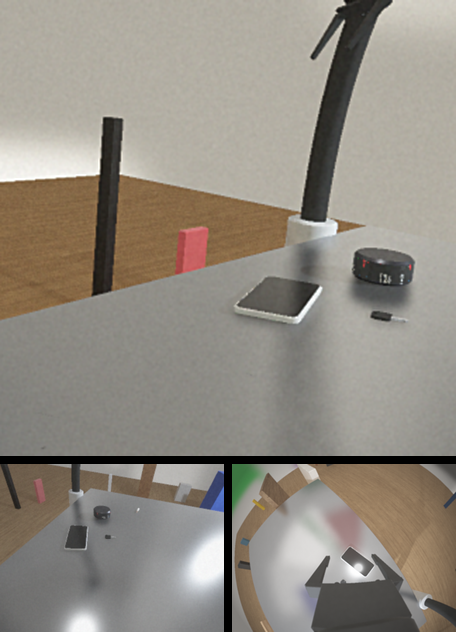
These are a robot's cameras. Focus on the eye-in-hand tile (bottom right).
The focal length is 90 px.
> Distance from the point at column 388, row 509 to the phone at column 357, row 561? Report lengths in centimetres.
roughly 130.3 cm
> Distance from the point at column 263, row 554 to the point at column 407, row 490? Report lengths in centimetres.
roughly 250.3 cm
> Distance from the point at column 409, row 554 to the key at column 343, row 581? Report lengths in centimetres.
roughly 114.7 cm
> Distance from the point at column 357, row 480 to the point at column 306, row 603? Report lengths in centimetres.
roughly 218.7 cm
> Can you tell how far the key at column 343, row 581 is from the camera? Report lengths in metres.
roughly 0.411 m
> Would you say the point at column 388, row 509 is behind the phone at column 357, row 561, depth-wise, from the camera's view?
yes
